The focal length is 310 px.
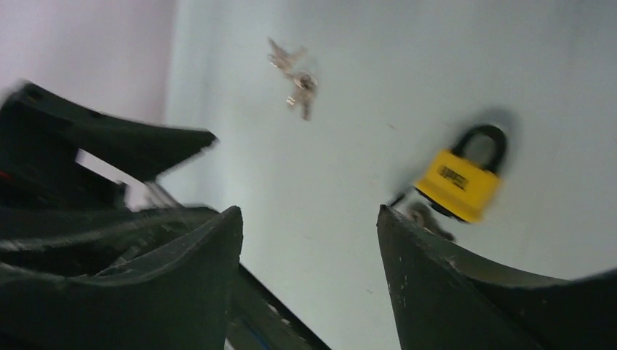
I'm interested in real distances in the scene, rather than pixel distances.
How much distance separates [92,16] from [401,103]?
63.5 centimetres

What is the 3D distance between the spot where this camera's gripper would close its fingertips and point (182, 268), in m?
0.077

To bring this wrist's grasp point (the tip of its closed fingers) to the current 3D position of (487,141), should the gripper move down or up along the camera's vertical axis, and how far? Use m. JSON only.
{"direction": "up", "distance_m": 0.041}

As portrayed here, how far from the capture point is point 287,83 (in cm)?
38.0

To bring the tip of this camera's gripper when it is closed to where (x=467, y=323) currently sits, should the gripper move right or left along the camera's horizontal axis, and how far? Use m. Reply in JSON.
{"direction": "right", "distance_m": 0.033}

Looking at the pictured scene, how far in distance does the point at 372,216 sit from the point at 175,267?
23.6 centimetres

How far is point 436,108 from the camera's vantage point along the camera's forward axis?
248 millimetres

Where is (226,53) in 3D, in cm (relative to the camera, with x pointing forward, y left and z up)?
(48.2, 13.1, 18.9)

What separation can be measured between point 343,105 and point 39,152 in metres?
0.244

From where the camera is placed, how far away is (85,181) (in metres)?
0.218

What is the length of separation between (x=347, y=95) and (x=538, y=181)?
0.178 metres

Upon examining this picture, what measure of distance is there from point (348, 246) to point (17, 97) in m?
0.279

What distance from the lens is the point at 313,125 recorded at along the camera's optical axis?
0.349m

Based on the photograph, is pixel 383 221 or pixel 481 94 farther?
pixel 481 94

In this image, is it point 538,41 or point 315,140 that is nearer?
point 538,41

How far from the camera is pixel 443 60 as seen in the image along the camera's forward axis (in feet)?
0.798

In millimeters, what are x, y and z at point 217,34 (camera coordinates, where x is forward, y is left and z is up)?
(504, 152, 229)

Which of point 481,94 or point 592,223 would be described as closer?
point 592,223

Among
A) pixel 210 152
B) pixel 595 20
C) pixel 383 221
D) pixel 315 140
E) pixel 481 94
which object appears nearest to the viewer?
pixel 383 221

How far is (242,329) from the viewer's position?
17.88 inches

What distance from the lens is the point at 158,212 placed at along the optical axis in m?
0.180

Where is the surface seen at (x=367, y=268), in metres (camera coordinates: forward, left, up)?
(0.300, -0.054, -0.088)

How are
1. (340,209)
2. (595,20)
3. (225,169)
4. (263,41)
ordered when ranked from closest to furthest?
(595,20), (340,209), (263,41), (225,169)

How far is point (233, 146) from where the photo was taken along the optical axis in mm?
471

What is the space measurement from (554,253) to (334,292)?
20.2 cm

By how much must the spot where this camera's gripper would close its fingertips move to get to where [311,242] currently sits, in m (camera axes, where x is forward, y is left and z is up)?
(0.207, 0.000, -0.058)

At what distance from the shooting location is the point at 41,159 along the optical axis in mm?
193
